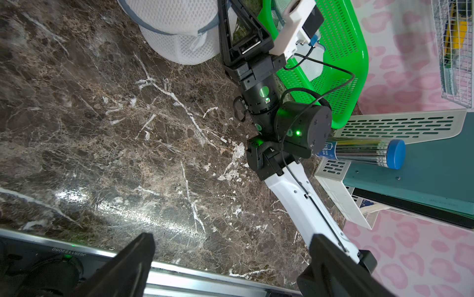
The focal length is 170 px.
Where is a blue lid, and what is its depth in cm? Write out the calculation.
Pixel: (395, 151)
Edges: (394, 168), (398, 139)
Apparent size = √((398 - 394)² + (168 - 139)²) = 29 px
Physical size ≈ 6.4 cm
Depth = focal length · physical size / apparent size = 170 · 6.4 / 29 = 37.5 cm
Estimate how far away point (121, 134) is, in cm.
28.9
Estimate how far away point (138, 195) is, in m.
0.311
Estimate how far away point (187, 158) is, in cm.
35.0
